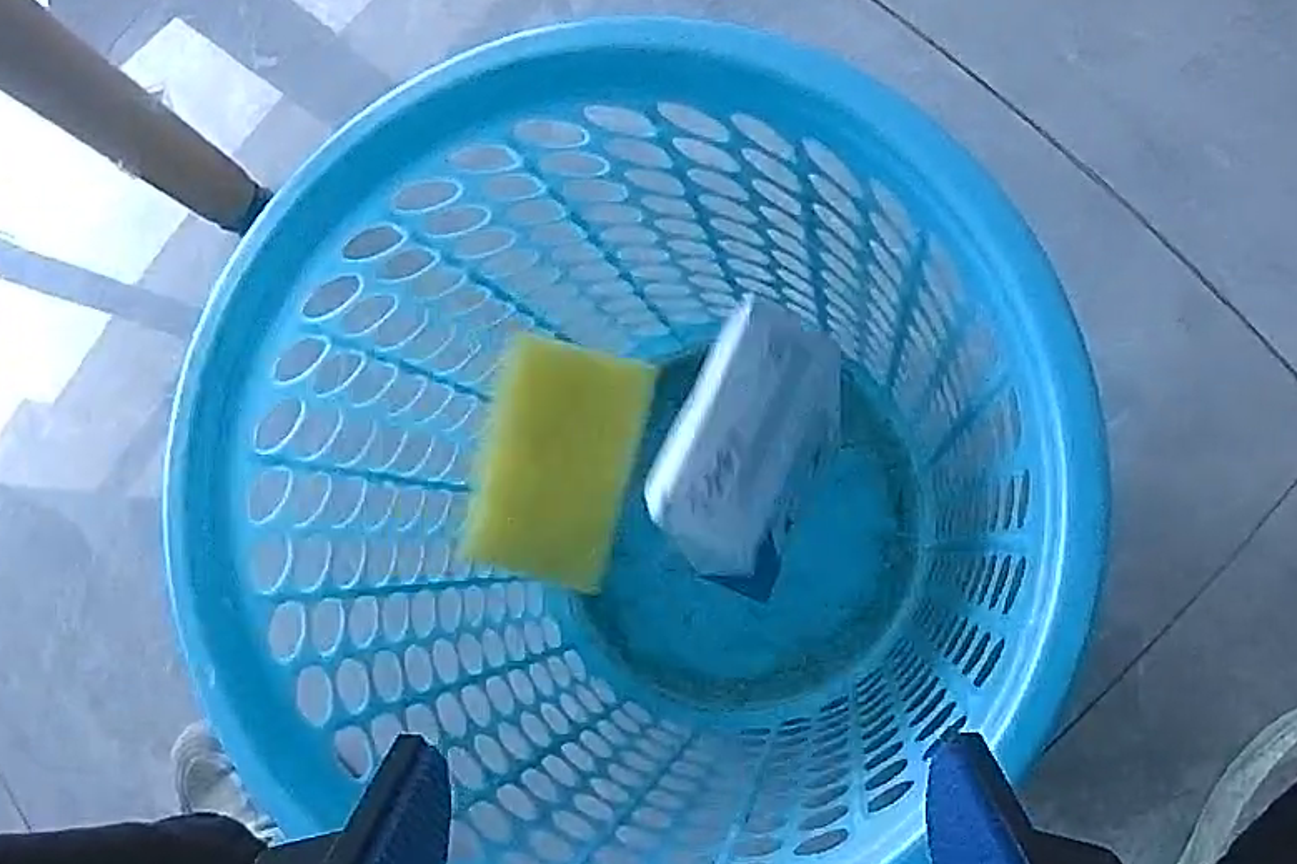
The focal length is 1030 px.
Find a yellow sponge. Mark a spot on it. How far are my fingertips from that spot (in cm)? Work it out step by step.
Where the fingertips would meet: at (697, 788), depth ≈ 12.9 cm
Yellow sponge: at (558, 468), depth ≈ 38.4 cm
Ahead = object depth - fingertip depth = 38.4 - 12.9 = 25.5 cm
Right of the fingertips ≈ -5.0 cm
Down from the fingertips ≈ -5.0 cm
Distance = √(ahead² + right² + down²) = √(25.5² + (-5.0)² + (-5.0)²) = 26.5 cm
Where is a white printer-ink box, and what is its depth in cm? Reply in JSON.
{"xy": [746, 451], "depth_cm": 35.3}
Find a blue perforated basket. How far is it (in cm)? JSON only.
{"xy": [293, 288], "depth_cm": 30.0}
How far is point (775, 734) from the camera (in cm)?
43.3
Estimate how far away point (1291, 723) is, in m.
0.42
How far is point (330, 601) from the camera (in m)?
0.34
